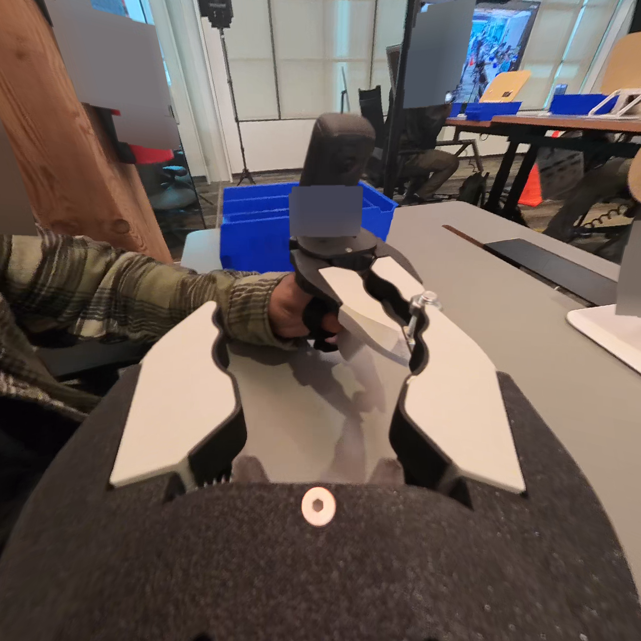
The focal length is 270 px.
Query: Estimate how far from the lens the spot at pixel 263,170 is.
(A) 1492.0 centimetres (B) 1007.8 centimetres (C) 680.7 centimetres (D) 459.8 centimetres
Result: (D) 459.8 centimetres
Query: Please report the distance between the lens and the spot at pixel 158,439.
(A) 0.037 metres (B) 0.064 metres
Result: (B) 0.064 metres
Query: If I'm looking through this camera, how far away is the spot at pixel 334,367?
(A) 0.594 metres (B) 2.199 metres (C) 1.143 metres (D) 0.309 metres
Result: (D) 0.309 metres
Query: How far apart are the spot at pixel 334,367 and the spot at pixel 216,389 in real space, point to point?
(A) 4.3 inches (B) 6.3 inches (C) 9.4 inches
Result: (C) 9.4 inches
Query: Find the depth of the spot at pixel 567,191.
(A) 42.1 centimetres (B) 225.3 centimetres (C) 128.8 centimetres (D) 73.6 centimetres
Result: (B) 225.3 centimetres
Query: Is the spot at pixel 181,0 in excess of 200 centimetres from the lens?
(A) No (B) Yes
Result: (B) Yes
